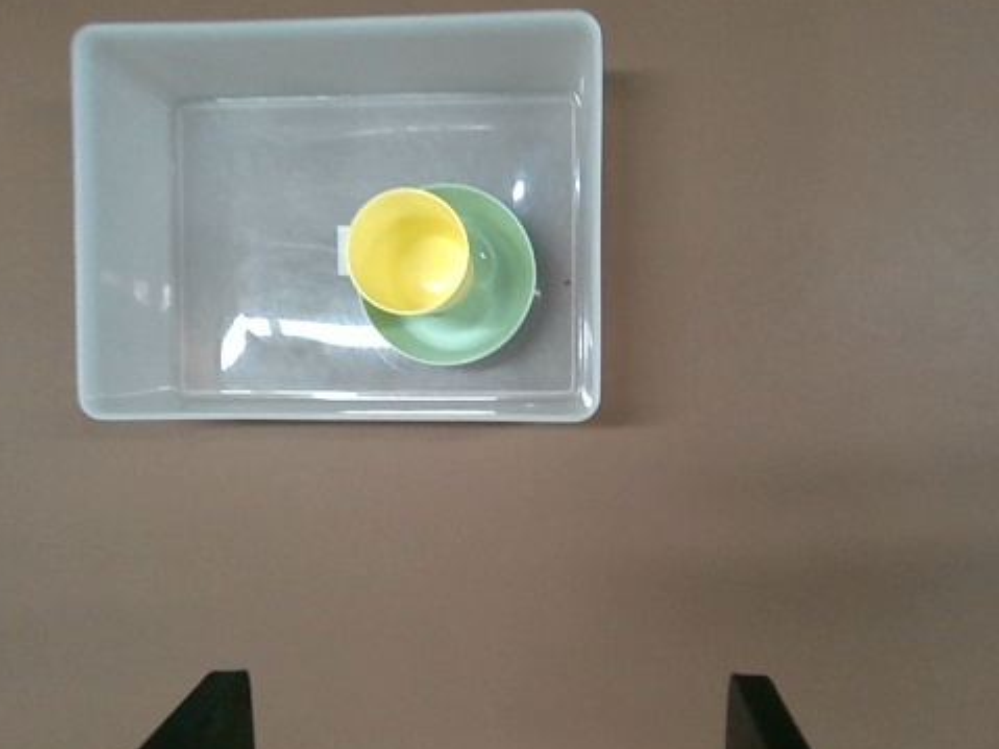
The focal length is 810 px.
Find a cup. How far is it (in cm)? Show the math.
Location: (411, 261)
Edge pixels: (409, 188), (409, 316)
Apparent size = 316 - 188 = 128 px
Physical size: about 7.7 cm
Distance from the camera = focal length * physical size / apparent size = 810 * 7.7 / 128 = 48.7 cm
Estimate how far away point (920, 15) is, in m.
0.554
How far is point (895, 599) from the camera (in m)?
0.570
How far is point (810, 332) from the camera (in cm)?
56.6
